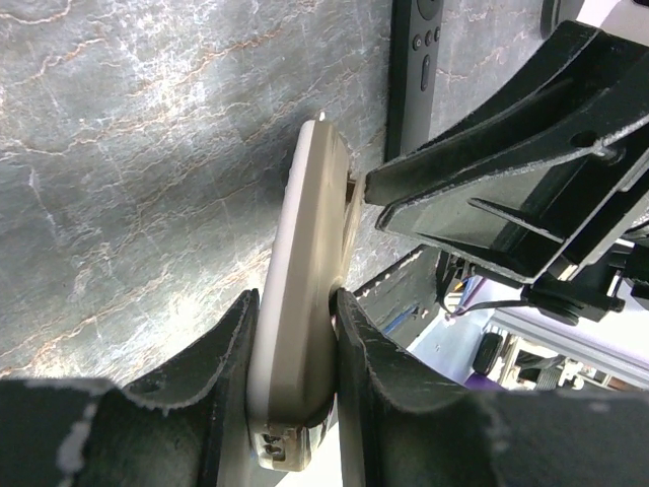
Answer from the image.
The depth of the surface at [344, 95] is 21.5cm.
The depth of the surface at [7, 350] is 12.1cm.
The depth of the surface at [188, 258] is 16.7cm.
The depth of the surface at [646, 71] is 16.7cm.
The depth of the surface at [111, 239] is 13.7cm.
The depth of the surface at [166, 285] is 16.3cm.
